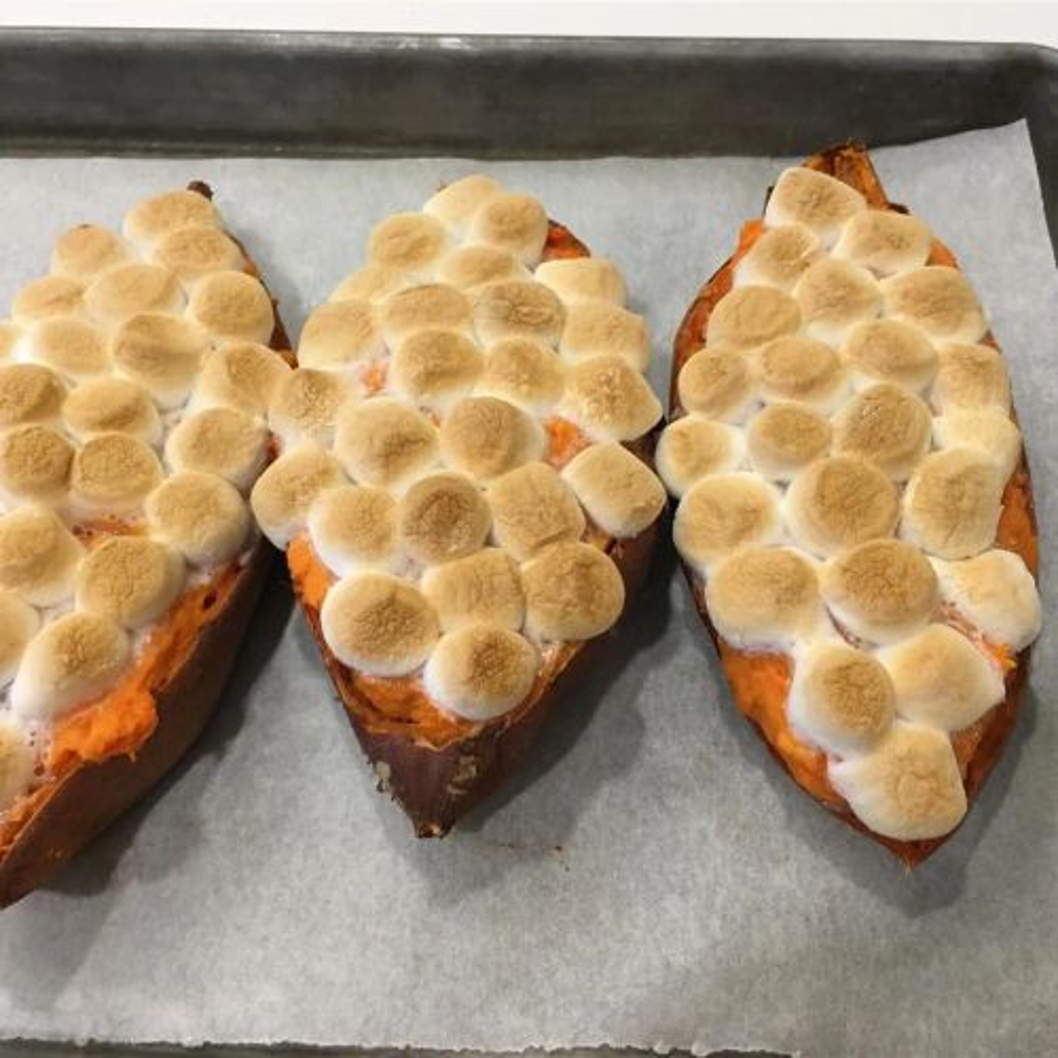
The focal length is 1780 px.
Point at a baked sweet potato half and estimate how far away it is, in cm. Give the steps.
Pixel: (855, 506)
Edges: (805, 163), (913, 862)
Span in pixels = √((913 - 805)² + (862 - 163)²) = 707 px
Real span ≈ 13.1 cm
Distance from the camera = focal length × real span / span in pixels = 1780 × 13.1 / 707 = 33.0 cm
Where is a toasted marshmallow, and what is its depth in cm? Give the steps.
Pixel: (904, 786)
Edges: (830, 775), (965, 794)
Span in pixels = √((965 - 830)² + (794 - 775)²) = 136 px
Real span ≈ 2.4 cm
Distance from the camera = focal length × real span / span in pixels = 1780 × 2.4 / 136 = 31.4 cm
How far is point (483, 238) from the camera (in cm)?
36.4
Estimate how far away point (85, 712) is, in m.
0.319
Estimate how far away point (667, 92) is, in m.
0.414
